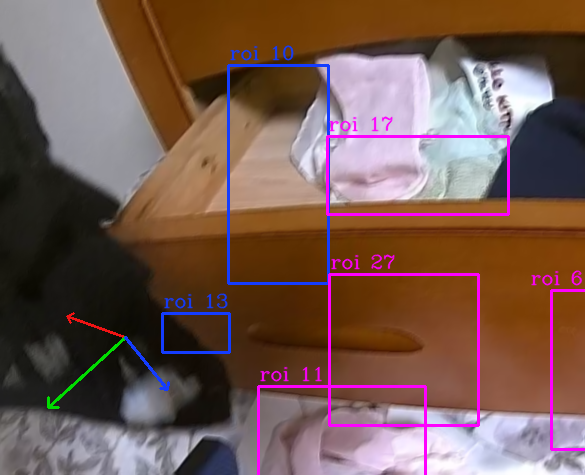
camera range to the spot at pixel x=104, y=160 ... 116.2 cm
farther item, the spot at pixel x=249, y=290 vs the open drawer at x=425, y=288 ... The spot at pixel x=249, y=290
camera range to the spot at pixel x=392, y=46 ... 34.9 cm
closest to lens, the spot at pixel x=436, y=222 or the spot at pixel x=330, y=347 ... The spot at pixel x=436, y=222
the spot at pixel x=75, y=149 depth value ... 118.0 cm
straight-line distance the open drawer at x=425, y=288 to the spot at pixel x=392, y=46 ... 23.0 cm
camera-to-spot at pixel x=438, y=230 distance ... 17.2 cm
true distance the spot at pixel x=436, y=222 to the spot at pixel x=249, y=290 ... 10.6 cm
